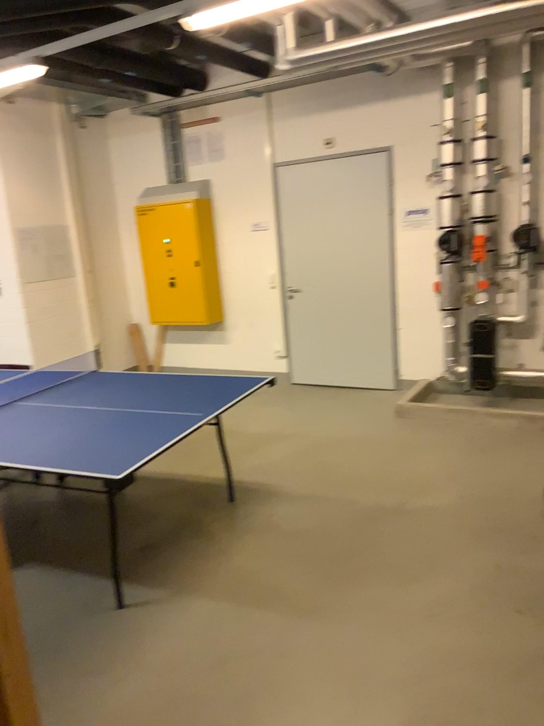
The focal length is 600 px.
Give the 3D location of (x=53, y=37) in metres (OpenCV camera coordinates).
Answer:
(-1.38, -2.03, 3.85)

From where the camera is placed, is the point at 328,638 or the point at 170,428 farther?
the point at 170,428

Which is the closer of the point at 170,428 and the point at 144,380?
the point at 170,428

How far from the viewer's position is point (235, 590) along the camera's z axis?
280cm

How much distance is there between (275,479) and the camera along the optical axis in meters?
3.98

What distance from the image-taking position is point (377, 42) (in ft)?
12.6

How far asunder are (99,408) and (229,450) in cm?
154

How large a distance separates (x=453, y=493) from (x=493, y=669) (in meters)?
1.43

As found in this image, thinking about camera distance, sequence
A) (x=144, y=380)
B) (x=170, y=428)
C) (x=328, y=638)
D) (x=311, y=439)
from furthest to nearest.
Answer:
(x=311, y=439)
(x=144, y=380)
(x=170, y=428)
(x=328, y=638)

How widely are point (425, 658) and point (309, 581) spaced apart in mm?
682

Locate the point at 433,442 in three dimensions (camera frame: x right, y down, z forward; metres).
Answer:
(1.17, 0.63, 4.36)

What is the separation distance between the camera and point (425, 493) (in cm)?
360

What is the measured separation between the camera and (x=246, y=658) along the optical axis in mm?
2354

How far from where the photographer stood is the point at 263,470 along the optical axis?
4.14 meters

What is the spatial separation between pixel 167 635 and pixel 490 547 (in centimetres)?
159

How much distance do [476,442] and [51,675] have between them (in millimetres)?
3080

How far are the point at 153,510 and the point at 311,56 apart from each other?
3.16 m

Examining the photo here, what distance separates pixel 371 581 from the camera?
2.78 metres

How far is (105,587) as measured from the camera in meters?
2.88

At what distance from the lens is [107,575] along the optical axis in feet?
9.71

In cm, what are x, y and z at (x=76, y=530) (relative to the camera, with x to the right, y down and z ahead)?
(-113, 102, 351)

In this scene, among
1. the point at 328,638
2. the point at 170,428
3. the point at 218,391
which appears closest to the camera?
the point at 328,638
